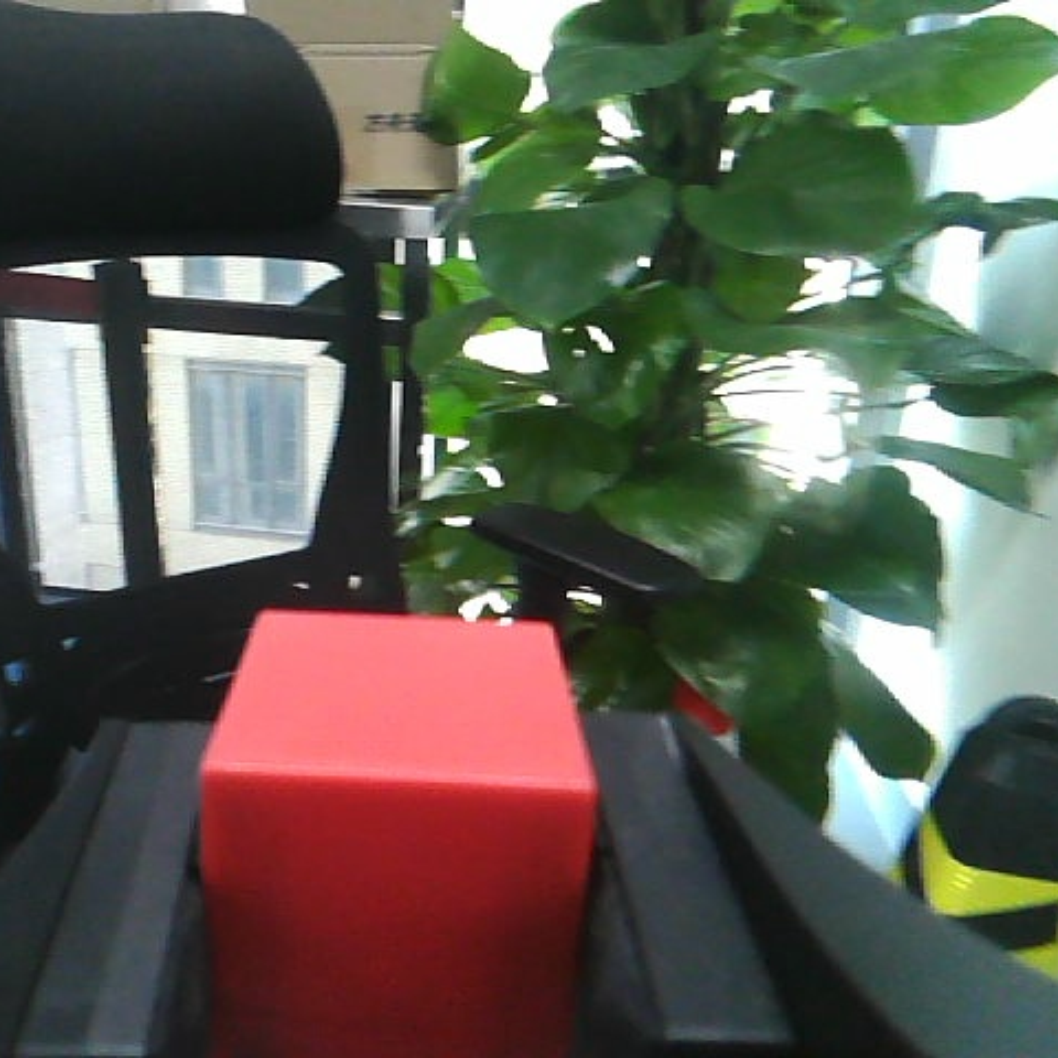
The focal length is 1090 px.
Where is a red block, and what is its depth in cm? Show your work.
Position in the image: (397, 810)
Edge pixels: (201, 834), (591, 834)
Apparent size = 591 - 201 = 390 px
Real size ~ 3.0 cm
Distance = focal length * real size / apparent size = 1090 * 3.0 / 390 = 8.4 cm
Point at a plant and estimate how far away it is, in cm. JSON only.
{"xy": [713, 164], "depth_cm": 113.7}
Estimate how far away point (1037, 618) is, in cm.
118.1
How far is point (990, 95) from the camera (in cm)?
114.0
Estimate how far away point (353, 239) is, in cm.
109.7
